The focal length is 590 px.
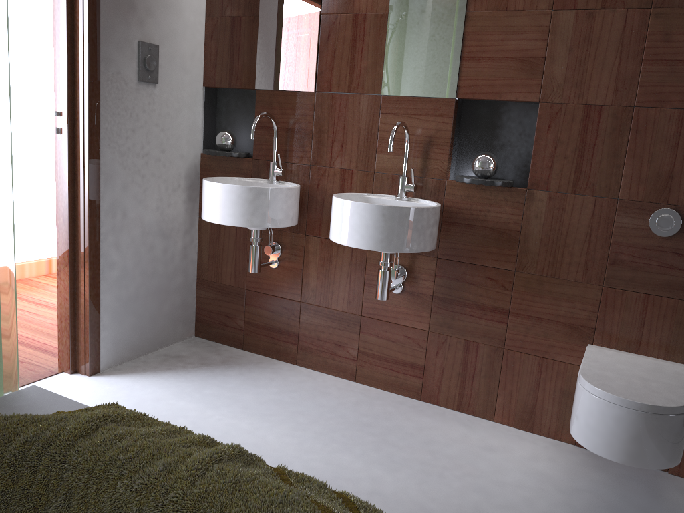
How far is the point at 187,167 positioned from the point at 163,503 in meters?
2.12

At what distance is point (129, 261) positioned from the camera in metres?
2.63

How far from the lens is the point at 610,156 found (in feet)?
6.84

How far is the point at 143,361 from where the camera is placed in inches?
108

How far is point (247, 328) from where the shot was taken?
2.94 metres

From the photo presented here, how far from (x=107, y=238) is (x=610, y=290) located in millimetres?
2000

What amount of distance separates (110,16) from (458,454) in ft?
7.02

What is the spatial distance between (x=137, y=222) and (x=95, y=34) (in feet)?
2.58

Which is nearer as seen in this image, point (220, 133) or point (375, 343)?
point (375, 343)

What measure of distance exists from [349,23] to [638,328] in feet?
5.37

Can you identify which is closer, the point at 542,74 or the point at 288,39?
the point at 542,74

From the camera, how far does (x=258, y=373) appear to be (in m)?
2.71

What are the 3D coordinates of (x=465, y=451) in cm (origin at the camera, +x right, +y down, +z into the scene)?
(45, 71, 217)

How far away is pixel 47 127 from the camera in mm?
3904

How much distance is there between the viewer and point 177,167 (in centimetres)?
280

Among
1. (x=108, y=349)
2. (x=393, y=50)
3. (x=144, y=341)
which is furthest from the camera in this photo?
(x=144, y=341)

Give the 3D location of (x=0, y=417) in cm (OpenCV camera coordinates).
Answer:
(-65, 31, 113)

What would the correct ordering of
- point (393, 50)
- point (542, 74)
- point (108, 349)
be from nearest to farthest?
point (542, 74) < point (393, 50) < point (108, 349)

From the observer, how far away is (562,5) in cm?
209

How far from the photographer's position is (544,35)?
213cm

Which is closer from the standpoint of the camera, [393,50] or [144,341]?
[393,50]

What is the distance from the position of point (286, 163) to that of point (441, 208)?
2.49 feet

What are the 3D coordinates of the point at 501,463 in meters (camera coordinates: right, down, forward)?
(0.57, 0.74, 2.11)
